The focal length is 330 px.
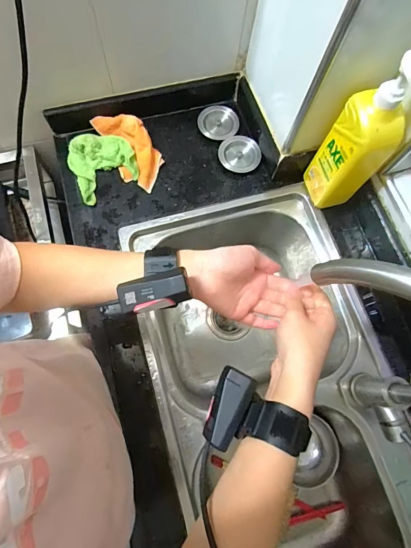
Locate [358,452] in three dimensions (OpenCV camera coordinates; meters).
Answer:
(0.362, 0.423, 0.825)

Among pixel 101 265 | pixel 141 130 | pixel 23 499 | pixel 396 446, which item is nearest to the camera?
pixel 23 499

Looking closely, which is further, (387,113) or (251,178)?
(251,178)

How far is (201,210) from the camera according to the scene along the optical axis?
64.3 cm

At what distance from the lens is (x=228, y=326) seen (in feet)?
2.691

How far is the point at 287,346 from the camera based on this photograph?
1.130 feet

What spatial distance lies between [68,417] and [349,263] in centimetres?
29.2

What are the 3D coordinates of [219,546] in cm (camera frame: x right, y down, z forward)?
(1.0, 20.8, 26.6)

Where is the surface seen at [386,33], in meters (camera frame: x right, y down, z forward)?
(0.247, -0.328, 0.449)

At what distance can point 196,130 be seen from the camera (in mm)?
690

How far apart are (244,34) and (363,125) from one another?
0.988 ft

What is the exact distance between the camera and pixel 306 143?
601mm

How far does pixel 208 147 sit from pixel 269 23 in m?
0.233

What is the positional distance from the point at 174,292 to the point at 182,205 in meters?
0.365

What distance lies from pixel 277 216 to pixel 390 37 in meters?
0.325

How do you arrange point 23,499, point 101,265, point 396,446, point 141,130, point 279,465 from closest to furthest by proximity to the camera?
1. point 23,499
2. point 279,465
3. point 101,265
4. point 396,446
5. point 141,130

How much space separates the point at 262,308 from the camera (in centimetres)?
41.2

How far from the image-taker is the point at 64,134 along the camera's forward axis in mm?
666

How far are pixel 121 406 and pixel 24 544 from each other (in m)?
0.338

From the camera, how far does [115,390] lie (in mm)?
555

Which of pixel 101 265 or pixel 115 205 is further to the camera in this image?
pixel 115 205

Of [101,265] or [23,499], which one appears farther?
[101,265]

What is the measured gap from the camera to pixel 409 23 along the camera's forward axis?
1.413ft
